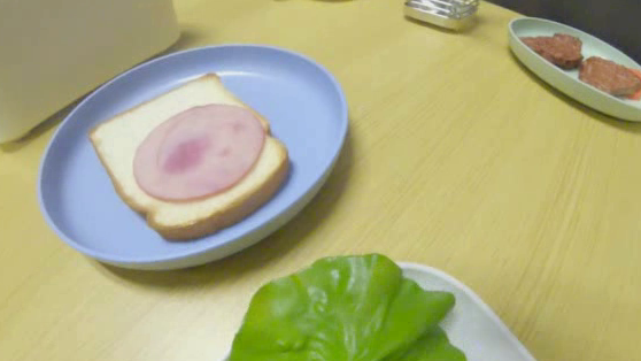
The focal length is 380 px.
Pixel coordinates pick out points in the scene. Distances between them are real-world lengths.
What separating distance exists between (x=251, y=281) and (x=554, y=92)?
0.335m

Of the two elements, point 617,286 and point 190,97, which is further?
point 190,97

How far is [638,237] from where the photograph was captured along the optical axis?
7.75 inches

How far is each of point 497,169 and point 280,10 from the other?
361 mm

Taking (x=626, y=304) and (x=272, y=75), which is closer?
(x=626, y=304)

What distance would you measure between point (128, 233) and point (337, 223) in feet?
0.396

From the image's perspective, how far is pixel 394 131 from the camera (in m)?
0.269

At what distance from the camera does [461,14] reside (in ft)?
1.228

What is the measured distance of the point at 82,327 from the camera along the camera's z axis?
0.532 feet

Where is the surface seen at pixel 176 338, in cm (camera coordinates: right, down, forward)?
(-7.3, 8.5, 16.0)

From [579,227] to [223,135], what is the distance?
0.779 ft

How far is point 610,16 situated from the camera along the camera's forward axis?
1.411ft

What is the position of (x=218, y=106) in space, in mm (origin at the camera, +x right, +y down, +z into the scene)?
(-67, -57, 240)

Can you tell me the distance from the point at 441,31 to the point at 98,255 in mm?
417

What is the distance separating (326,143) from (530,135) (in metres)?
0.168

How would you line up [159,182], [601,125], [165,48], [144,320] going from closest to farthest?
[144,320] → [159,182] → [601,125] → [165,48]

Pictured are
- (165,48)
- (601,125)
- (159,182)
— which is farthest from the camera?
(165,48)

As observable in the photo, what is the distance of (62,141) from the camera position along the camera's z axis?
0.727 ft

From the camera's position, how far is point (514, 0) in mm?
544

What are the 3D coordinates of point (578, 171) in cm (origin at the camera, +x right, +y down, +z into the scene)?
(19.5, -1.5, 24.0)

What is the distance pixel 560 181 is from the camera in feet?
0.767

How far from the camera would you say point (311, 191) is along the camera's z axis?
0.193 meters

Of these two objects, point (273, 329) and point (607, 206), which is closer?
point (273, 329)
